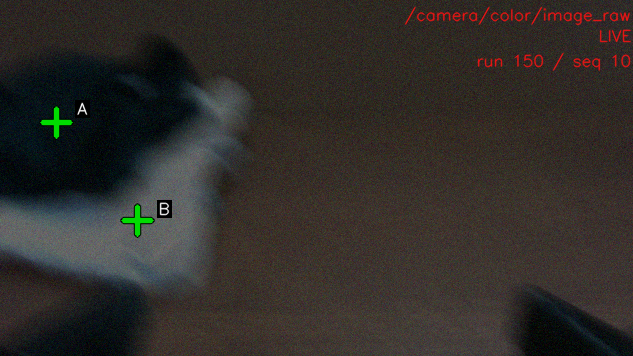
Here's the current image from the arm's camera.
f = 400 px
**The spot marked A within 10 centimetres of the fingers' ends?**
no

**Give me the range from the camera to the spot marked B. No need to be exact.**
33 centimetres

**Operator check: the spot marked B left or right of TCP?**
left

